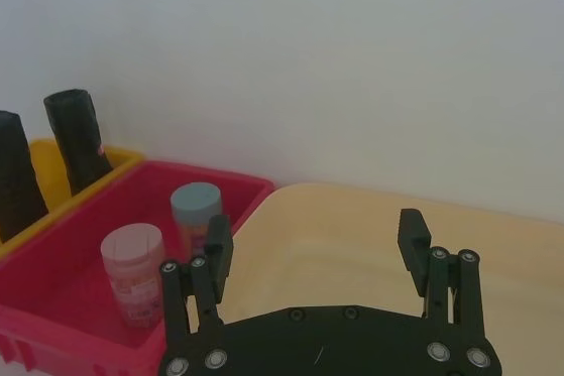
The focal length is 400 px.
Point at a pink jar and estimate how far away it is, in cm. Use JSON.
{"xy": [132, 250], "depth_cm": 32.4}
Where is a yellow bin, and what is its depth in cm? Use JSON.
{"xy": [45, 154], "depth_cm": 50.1}
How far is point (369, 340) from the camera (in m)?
0.107
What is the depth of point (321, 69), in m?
0.393
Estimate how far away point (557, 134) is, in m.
0.340
